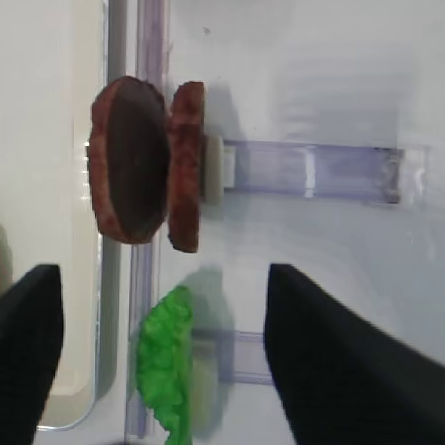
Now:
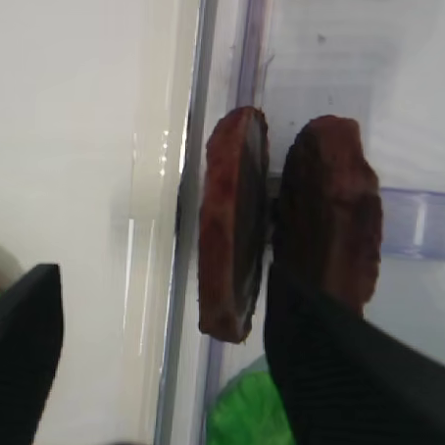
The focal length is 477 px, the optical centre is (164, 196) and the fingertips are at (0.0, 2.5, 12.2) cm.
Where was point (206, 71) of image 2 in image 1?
[119, 59]
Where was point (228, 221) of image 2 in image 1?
[102, 149]
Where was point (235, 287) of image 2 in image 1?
[114, 196]
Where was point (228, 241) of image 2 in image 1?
[103, 163]
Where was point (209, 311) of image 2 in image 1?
[99, 213]
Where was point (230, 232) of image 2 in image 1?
[104, 157]
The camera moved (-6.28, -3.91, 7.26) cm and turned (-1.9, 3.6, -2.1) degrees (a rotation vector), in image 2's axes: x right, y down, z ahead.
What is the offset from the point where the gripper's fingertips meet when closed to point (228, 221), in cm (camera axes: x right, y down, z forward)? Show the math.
Same point in image 1: (102, 149)
Lens distortion: small
Corrected for the turn = (102, 149) rotated by (1.9, -3.6, 2.1) degrees = (73, 130)
Disparity in x = 73 - 228 = -155 px
Pixels from centre = 73 - 164 = -91 px
Depth = (focal length × move right - pixels from centre × move ahead) / disparity = (477 × (-6.28) - (-91) × 7.26) / (-155) = (-2995.56 - (-660.66)) / (-155) = -2334.9 / (-155) = 15.1 cm
Right of the camera = (x - centre x) × depth / focal length = (228 - 164) × 15.1 / 477 = 2.0 cm
Down from the camera = (y - centre y) × depth / focal length = (221 - 196) × 15.1 / 477 = 0.8 cm
From the fingertips = (right, down, depth) - fingertips = (2.0, 0.8, 15.1) - (0.0, 2.5, 12.2) = (2.0, -1.7, 2.9) cm
Between the fingers? no
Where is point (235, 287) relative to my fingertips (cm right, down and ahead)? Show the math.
Same point in image 1: (114, 196)
Lens distortion: small
Corrected for the turn = (114, 196) rotated by (1.9, -3.6, 2.1) degrees = (84, 178)
Disparity in x = 84 - 235 = -151 px
Pixels from centre = 84 - 164 = -80 px
Depth = (focal length × move right - pixels from centre × move ahead) / disparity = (477 × (-6.28) - (-80) × 7.26) / (-151) = (-2995.56 - (-580.8)) / (-151) = -2414.76 / (-151) = 16.0 cm
Right of the camera = (x - centre x) × depth / focal length = (235 - 164) × 16.0 / 477 = 2.4 cm
Down from the camera = (y - centre y) × depth / focal length = (287 - 196) × 16.0 / 477 = 3.1 cm
From the fingertips = (right, down, depth) - fingertips = (2.4, 3.1, 16.0) - (0.0, 2.5, 12.2) = (2.4, 0.6, 3.8) cm
Between the fingers? no
